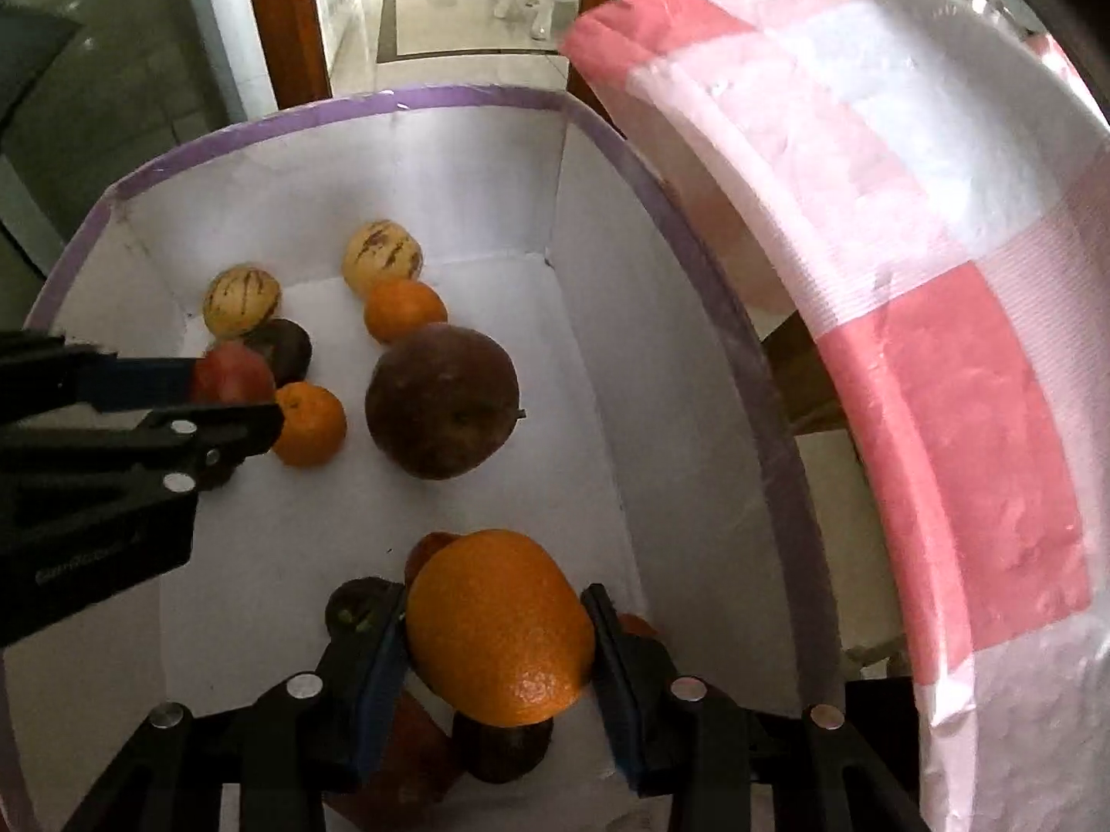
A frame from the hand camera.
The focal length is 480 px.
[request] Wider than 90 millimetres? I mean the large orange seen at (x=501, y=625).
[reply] nope
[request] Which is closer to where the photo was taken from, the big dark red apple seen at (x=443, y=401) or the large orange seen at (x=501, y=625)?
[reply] the large orange
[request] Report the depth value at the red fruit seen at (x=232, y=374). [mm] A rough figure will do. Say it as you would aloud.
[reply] one hundred thirty-six millimetres
